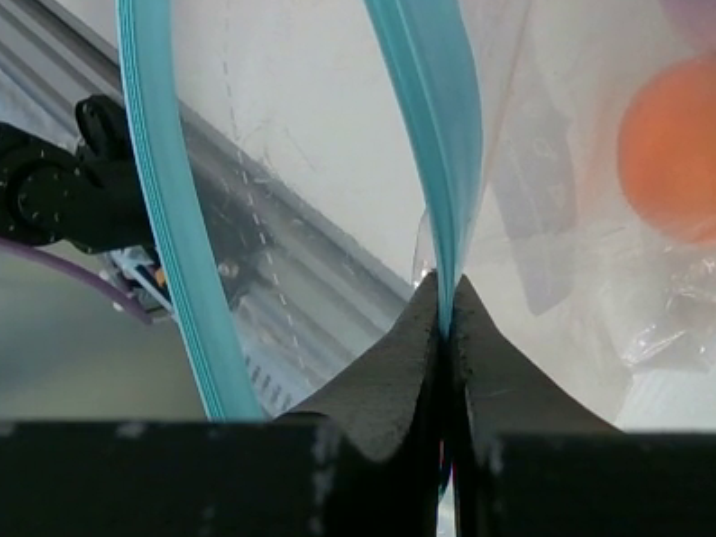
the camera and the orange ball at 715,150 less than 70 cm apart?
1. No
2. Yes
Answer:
2
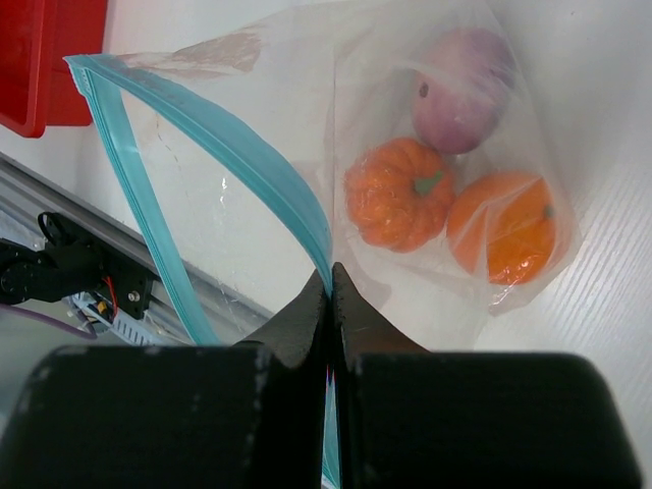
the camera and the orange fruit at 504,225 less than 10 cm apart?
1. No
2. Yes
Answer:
1
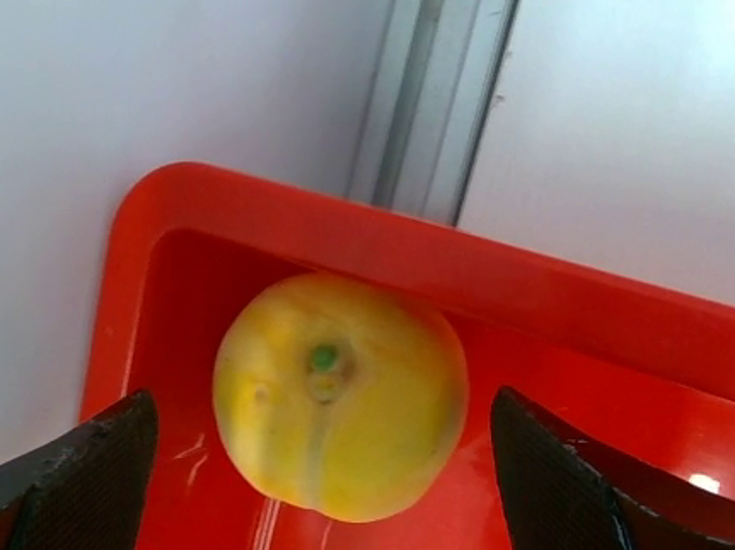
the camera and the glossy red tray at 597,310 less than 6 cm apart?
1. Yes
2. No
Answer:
2
